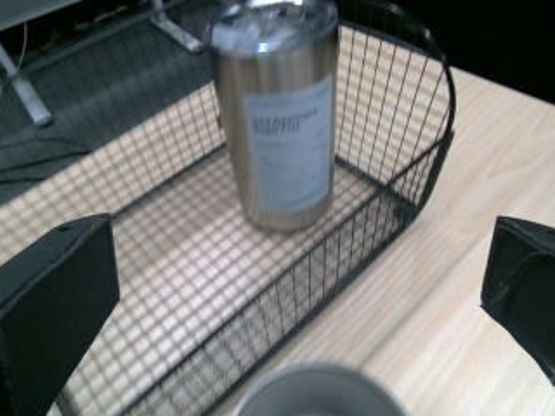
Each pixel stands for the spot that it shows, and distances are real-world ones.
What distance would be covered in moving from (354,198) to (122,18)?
2149 mm

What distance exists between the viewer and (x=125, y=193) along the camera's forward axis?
389 mm

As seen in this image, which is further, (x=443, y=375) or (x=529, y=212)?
(x=529, y=212)

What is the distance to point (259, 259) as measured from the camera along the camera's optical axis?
327 mm

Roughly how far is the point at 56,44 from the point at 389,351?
2.207 m

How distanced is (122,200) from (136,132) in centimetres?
10.9

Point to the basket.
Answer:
(384, 215)

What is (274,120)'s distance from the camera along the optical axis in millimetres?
242

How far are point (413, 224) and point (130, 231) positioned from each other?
264 mm

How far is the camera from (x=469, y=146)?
40.1 centimetres

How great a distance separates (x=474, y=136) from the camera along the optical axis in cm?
41.0

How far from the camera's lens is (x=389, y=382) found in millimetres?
263

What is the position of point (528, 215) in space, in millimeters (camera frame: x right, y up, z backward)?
(225, -7, -343)

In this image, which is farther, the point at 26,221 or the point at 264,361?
the point at 26,221

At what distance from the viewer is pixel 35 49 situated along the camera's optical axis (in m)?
1.822

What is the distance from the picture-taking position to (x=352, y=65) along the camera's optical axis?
51.2 cm

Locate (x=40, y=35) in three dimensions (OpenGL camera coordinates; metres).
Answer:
(-1.183, 0.863, -1.829)

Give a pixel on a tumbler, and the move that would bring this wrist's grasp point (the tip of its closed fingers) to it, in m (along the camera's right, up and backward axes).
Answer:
(280, 111), offset (-0.004, 0.068, -0.123)

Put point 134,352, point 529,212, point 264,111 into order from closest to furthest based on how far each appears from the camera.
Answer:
point 264,111 → point 134,352 → point 529,212
